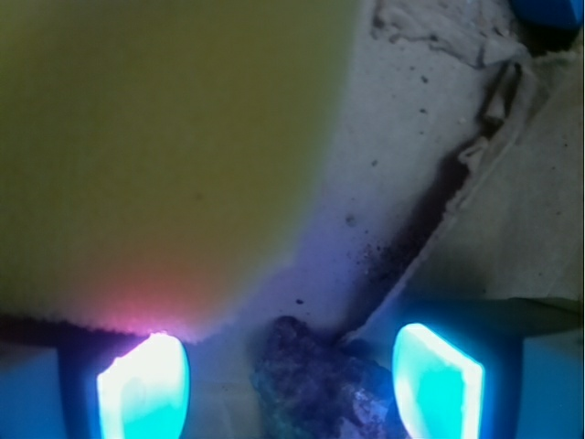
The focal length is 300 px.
1. What is the distance between the spot at 382,37 and the spot at 331,44, measured point to point? [cm]
About 0.9 cm
2. How far is the yellow sponge at 165,147 away from the rock at 321,384? [cm]
About 5.5 cm
3. Distance of the rock at 321,384 from the lens? [cm]
About 6.0 cm
4. Please tell me the depth of the yellow sponge at 165,147 as seen from the camera. [cm]
About 5.2 cm
